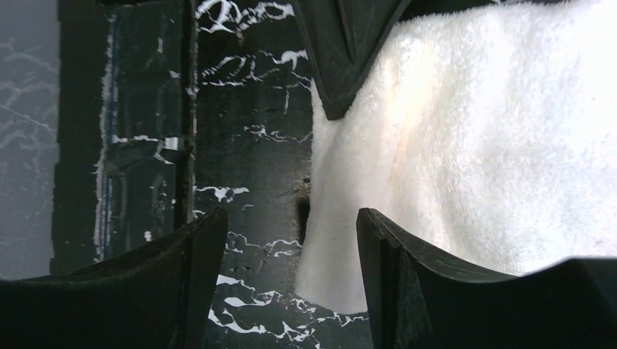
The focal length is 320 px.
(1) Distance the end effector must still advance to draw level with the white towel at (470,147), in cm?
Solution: 4.0 centimeters.
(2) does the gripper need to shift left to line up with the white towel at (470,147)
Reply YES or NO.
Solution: NO.
